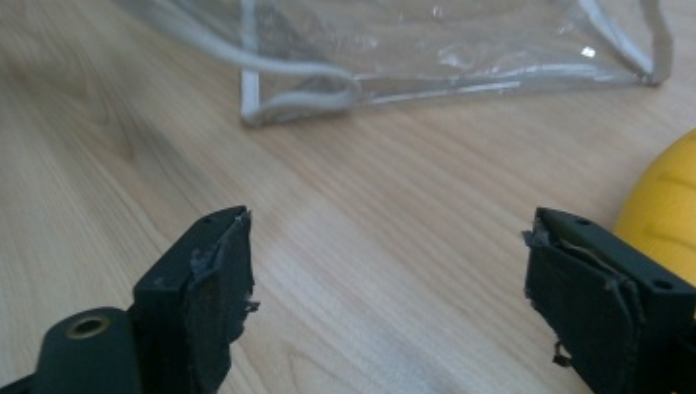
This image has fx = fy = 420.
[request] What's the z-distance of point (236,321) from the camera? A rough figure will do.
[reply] It's roughly 88 millimetres from the lens.
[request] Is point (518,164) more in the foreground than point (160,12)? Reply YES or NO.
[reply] NO
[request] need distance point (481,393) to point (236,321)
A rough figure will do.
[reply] That's roughly 89 millimetres.
